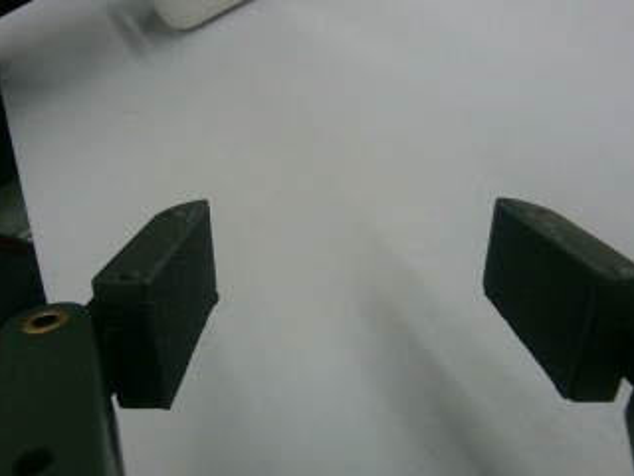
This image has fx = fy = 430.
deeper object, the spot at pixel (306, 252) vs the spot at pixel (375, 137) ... The spot at pixel (375, 137).
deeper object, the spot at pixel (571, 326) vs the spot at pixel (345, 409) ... The spot at pixel (345, 409).
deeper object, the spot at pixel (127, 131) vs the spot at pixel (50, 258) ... The spot at pixel (127, 131).
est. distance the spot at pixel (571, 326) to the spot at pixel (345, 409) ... 0.088 meters.
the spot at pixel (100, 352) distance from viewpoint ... 0.066 meters.
